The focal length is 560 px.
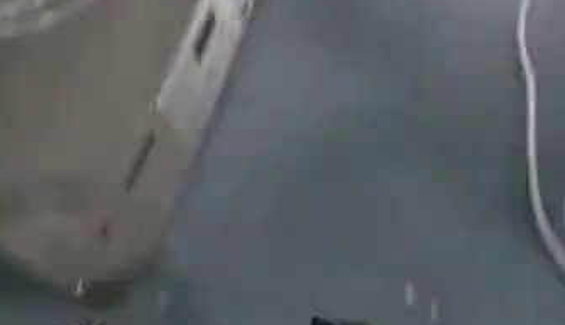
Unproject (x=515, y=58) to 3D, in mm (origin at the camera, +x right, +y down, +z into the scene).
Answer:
(194, -87, 522)

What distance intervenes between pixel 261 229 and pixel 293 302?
0.076 m

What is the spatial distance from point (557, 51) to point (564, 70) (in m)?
0.021

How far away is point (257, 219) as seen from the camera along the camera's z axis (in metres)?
0.505

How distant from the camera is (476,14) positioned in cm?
56.3

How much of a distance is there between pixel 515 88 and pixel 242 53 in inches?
10.82

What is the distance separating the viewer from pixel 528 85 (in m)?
0.503

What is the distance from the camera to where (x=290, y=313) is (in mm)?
446

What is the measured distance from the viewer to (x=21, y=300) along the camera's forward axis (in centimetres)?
52.5

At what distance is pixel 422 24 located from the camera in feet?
1.885

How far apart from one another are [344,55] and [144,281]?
0.297 meters

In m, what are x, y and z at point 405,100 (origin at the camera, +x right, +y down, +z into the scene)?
(0.106, -0.054, 0.530)

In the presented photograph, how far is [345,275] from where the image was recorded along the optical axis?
45.2 centimetres

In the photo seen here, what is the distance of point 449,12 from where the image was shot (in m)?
0.573

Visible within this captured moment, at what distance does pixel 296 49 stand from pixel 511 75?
205mm

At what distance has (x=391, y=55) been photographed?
22.22 inches

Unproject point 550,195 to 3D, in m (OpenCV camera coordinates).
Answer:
(0.191, 0.025, 0.444)

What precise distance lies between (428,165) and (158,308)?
0.261m
